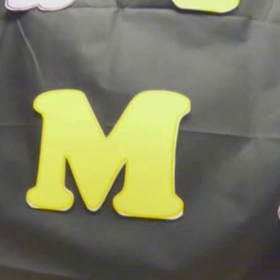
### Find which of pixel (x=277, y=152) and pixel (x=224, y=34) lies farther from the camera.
pixel (x=224, y=34)

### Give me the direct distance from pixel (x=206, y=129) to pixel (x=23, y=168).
17.0 in

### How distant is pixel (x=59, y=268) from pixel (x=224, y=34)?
31.0 in

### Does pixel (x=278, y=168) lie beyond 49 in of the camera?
no

